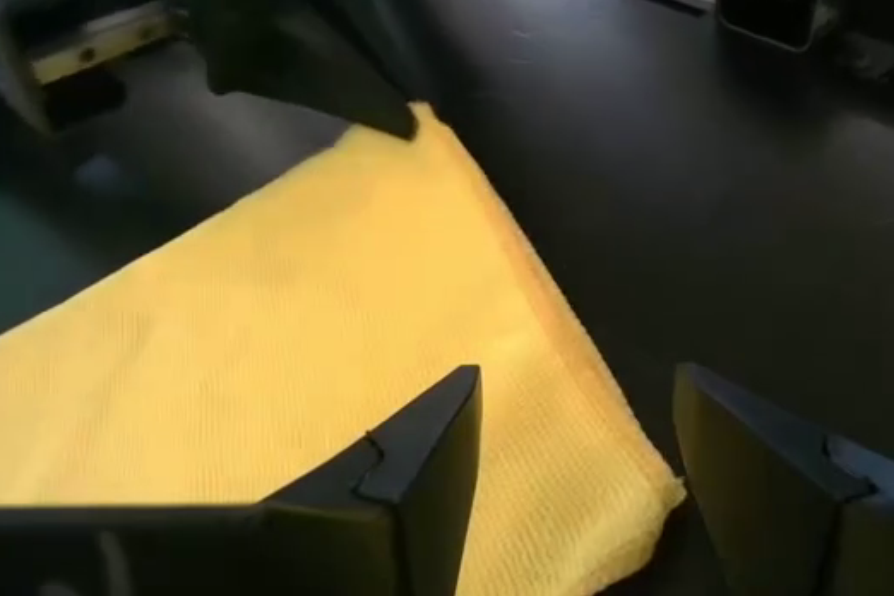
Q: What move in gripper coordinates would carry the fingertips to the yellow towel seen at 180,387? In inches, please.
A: 5.2 to the left, 1.6 down, 2.8 forward
